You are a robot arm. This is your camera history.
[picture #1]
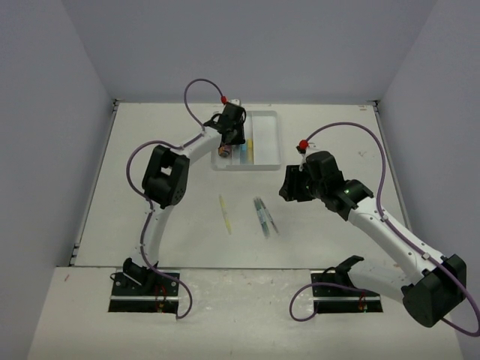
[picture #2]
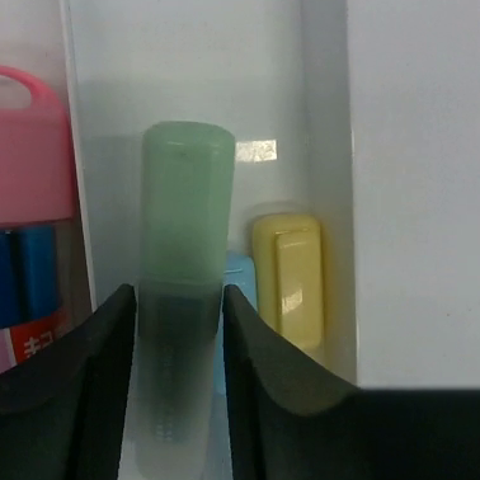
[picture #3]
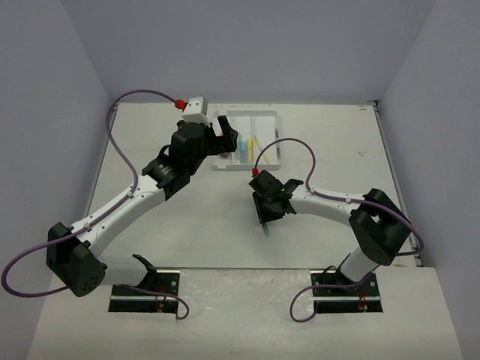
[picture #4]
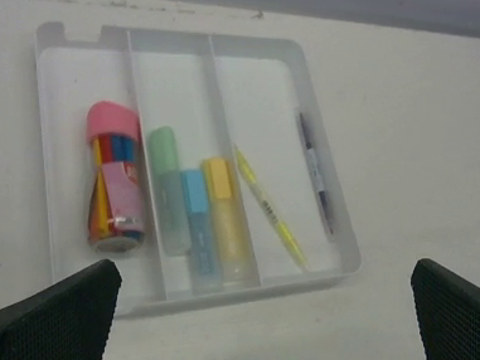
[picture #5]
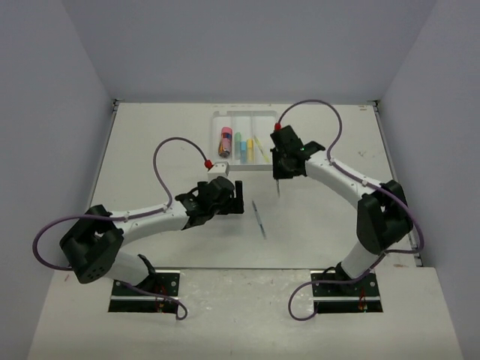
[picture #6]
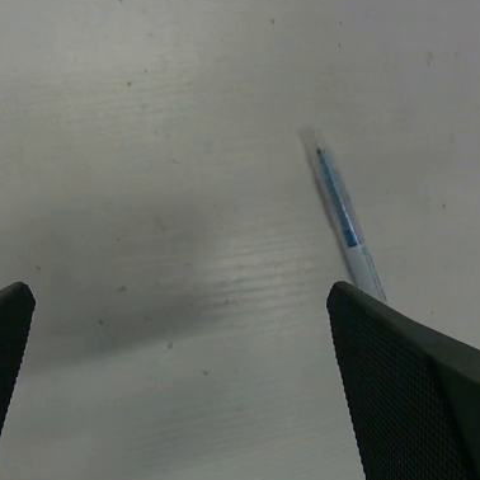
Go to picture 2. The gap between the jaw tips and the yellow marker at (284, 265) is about 40 mm.
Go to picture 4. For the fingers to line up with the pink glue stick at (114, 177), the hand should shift 126 mm left.
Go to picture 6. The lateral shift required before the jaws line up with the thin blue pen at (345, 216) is 73 mm right.
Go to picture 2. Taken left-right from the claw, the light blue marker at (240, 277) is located 21 mm right.
